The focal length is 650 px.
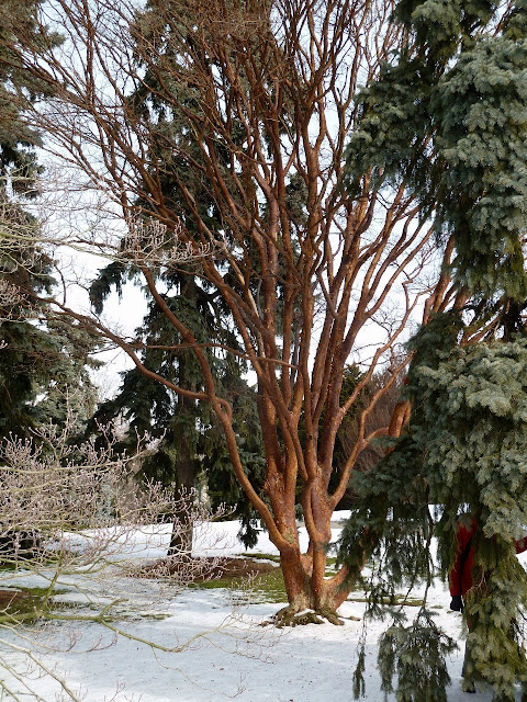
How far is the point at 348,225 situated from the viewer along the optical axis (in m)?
8.77

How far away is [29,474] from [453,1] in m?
4.58

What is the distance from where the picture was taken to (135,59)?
30.0ft

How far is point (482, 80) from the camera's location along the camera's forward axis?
4.14m

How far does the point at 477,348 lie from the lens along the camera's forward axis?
14.2ft

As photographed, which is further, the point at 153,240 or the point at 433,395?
the point at 153,240

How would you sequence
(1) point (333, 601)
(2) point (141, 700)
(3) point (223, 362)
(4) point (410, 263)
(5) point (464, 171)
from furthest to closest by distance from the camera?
(3) point (223, 362)
(4) point (410, 263)
(1) point (333, 601)
(2) point (141, 700)
(5) point (464, 171)

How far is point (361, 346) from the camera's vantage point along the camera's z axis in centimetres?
1023

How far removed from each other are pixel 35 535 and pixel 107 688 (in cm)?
166

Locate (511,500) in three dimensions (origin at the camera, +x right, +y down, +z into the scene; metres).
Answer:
(1.49, 0.90, 3.93)

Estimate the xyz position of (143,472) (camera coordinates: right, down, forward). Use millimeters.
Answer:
(-2085, 2104, 11336)

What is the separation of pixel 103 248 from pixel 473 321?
3.56 metres

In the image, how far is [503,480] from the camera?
13.0ft

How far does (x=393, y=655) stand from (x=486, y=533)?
130 centimetres

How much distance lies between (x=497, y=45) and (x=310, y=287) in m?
4.01

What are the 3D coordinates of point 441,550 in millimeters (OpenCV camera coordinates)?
(1176, 1313, 4309)

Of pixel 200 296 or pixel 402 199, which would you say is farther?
pixel 200 296

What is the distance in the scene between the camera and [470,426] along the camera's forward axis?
13.6ft

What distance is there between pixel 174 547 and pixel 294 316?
5.59m

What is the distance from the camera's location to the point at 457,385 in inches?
160

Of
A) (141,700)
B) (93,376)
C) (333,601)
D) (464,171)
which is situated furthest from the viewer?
(93,376)

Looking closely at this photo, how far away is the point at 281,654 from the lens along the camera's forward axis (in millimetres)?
6430

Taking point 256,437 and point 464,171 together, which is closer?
point 464,171
